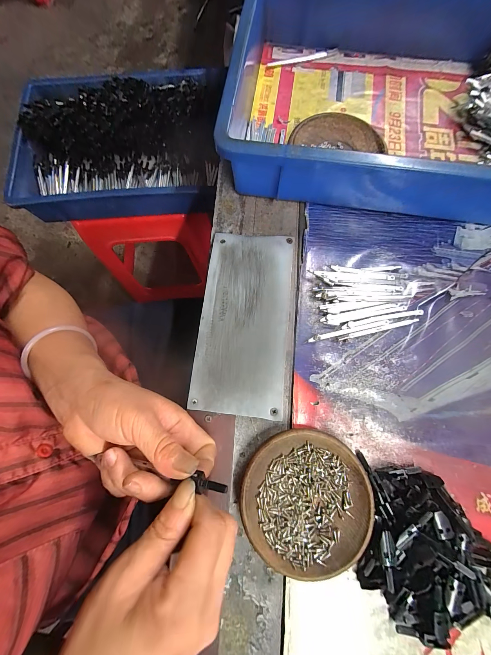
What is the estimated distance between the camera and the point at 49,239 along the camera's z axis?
99.1cm

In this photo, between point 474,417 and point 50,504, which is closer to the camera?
point 50,504

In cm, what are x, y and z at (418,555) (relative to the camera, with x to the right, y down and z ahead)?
(14.5, 19.2, 20.8)

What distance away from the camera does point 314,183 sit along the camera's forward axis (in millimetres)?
272

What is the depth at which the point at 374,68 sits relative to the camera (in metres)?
0.348

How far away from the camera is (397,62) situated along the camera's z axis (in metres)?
0.345

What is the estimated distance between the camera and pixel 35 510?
21.1cm

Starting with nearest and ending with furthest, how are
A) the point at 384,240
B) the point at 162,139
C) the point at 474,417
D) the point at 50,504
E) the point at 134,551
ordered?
the point at 134,551
the point at 50,504
the point at 474,417
the point at 384,240
the point at 162,139

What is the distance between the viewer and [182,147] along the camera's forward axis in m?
0.487

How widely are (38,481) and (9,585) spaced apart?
0.236 ft

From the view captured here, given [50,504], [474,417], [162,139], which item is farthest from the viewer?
[162,139]

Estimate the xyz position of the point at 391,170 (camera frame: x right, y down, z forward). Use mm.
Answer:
(138, -148, 235)

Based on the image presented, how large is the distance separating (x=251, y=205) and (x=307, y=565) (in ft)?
1.210

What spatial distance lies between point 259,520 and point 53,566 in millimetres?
165

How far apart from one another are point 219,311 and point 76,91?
523 mm

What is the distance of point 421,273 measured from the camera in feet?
0.936

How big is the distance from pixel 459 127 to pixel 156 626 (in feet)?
1.829

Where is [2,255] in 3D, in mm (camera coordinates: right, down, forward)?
(-211, -62, 216)

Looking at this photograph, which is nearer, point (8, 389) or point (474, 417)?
point (8, 389)

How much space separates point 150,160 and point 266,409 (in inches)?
21.68

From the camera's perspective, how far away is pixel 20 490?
20.7 cm

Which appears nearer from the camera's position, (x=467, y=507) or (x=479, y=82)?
(x=467, y=507)

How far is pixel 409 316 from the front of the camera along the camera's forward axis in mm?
271
